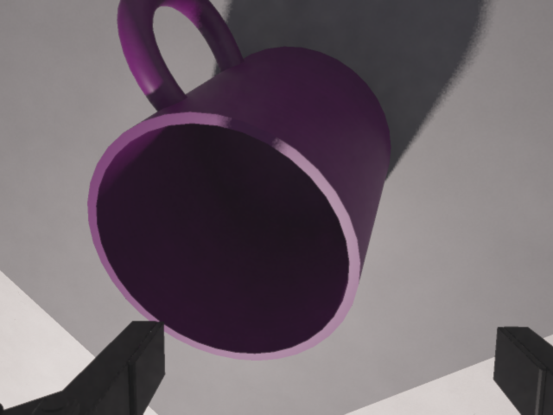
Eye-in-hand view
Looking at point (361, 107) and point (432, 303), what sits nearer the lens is point (361, 107).
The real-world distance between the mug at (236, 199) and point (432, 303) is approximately 10.9 cm.
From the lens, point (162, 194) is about 19.7 cm away.
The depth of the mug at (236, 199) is 24.2 cm.
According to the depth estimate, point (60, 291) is 31.9 cm from the camera.
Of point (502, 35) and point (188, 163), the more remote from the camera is point (188, 163).
